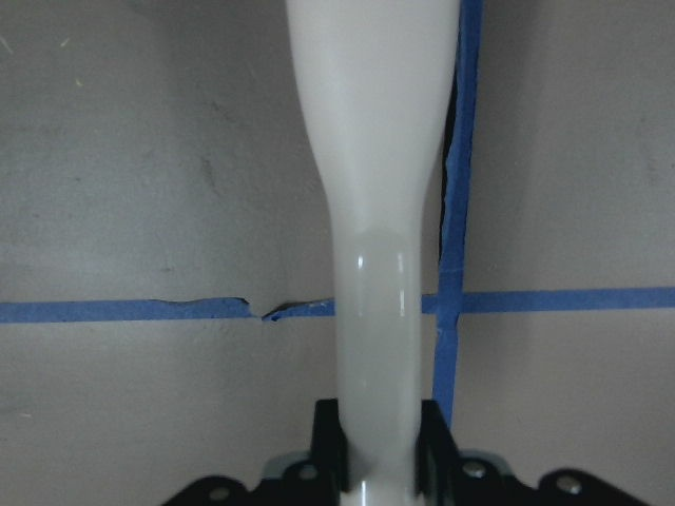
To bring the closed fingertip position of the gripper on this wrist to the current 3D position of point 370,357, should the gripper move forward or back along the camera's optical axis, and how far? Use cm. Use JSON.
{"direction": "back", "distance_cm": 3.3}

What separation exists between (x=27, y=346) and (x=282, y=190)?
13.7 centimetres

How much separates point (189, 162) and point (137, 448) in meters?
0.150

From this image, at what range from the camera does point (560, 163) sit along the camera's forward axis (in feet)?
0.591

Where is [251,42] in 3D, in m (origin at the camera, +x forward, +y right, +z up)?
(0.164, -0.029, 0.071)

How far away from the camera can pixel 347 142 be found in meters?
0.118

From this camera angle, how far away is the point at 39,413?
0.763ft

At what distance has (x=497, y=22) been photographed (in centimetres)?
16.1

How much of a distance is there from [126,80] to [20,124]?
4.4cm

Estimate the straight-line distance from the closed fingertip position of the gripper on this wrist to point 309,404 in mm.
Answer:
74

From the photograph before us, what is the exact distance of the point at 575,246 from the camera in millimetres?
194

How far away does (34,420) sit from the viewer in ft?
0.768

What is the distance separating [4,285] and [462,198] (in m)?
0.191

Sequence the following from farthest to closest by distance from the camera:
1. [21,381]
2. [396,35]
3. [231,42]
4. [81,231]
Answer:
[21,381]
[81,231]
[231,42]
[396,35]

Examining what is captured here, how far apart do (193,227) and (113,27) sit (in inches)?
2.90

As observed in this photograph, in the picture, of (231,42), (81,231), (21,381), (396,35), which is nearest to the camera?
(396,35)

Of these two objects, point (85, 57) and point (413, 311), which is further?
point (85, 57)

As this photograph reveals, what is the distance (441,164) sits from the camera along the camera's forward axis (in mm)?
181

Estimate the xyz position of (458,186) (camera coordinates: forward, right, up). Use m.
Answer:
(0.184, 0.045, 0.026)

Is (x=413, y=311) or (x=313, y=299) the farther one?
(x=313, y=299)

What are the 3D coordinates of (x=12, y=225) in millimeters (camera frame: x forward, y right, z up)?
(193, -129, 12)

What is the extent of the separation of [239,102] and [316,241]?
0.059 metres

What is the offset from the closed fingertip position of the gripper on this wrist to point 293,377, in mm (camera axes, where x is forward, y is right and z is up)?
(62, -33, 2)

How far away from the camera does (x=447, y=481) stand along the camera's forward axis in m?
0.115

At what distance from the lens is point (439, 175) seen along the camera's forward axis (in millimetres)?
182

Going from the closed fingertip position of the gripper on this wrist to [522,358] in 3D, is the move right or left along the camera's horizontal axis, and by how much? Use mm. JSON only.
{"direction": "right", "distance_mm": 69}

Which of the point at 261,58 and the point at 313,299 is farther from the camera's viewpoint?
the point at 313,299
